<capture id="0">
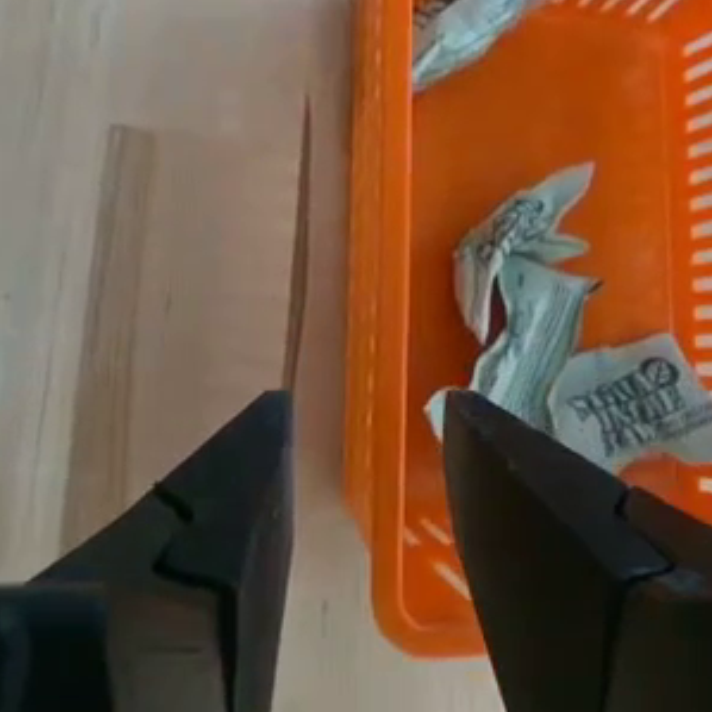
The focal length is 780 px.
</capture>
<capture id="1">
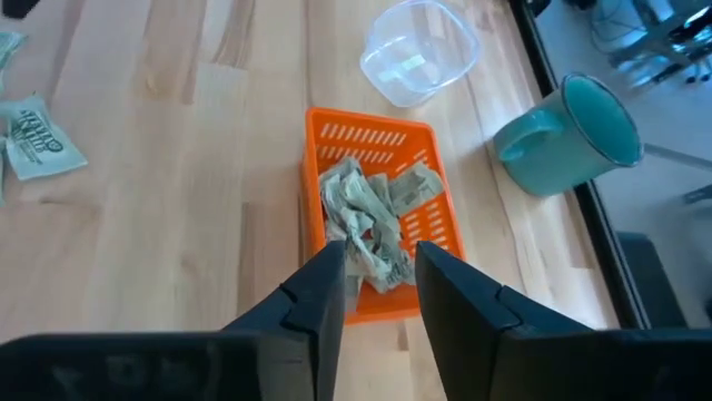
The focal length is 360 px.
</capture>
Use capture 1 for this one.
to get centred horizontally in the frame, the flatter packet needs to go right.
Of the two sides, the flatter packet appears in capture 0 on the right.
